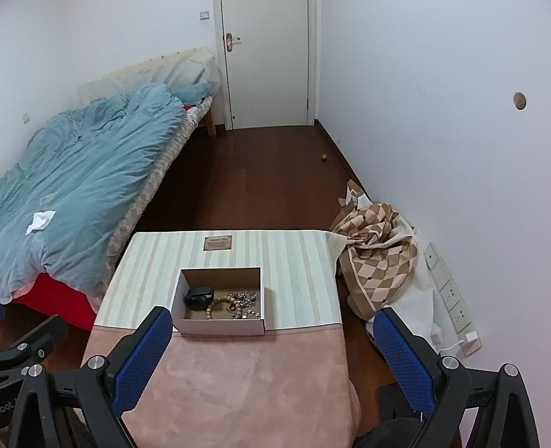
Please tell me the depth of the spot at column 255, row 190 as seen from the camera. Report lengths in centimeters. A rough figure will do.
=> 162
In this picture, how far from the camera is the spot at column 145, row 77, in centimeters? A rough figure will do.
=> 185
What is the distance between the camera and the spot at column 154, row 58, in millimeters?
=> 1776
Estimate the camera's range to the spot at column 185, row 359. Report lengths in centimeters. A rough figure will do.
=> 41
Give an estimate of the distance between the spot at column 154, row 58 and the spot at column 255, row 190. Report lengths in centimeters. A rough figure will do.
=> 170
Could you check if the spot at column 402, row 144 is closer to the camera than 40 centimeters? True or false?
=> false
